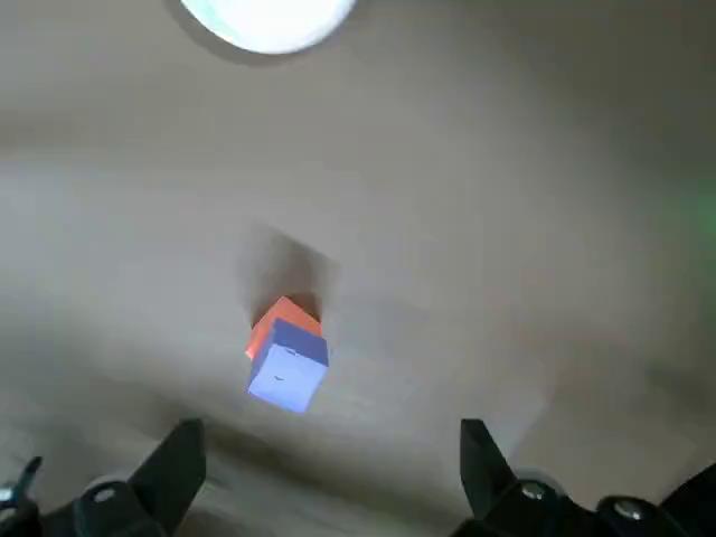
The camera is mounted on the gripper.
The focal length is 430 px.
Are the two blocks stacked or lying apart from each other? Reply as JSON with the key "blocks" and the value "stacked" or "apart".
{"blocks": "stacked"}

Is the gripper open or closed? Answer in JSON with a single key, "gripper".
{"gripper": "open"}

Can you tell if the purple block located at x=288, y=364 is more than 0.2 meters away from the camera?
Yes.

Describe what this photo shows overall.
The camera looks down on a plain greyish-beige surface with a bluish-purple block and an orange block together, left of centre. Part of a round white object is cut off by the top edge. Black gripper parts come in at the bottom left and bottom right corners.

